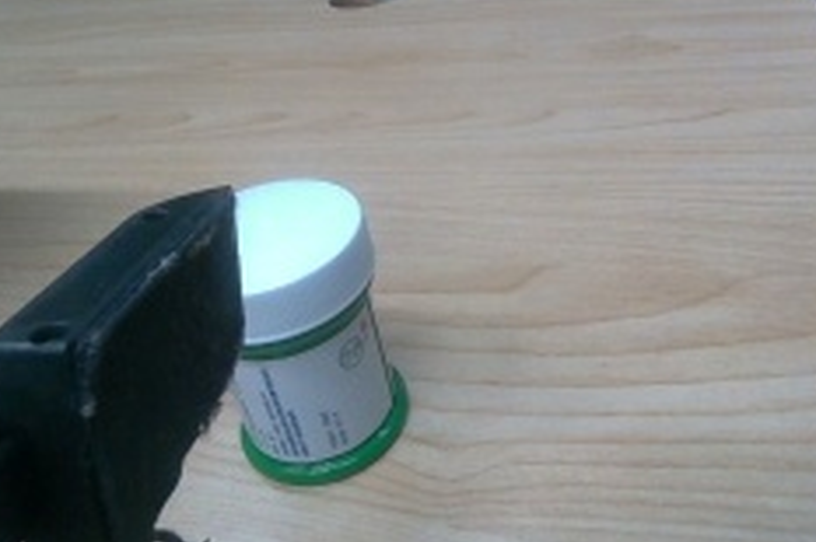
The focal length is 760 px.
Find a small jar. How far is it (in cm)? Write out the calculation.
Location: (320, 389)
Opposite edges: (297, 183), (332, 482)
Size in pixels = sqrt((332 - 297)^2 + (482 - 183)^2) = 301 px
Real size: about 6.5 cm
Distance = focal length * real size / size in pixels = 760 * 6.5 / 301 = 16.4 cm
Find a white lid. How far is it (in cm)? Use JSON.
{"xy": [299, 218], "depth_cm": 15.6}
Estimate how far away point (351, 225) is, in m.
0.151
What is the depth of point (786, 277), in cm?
20.3
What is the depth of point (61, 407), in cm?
6.4
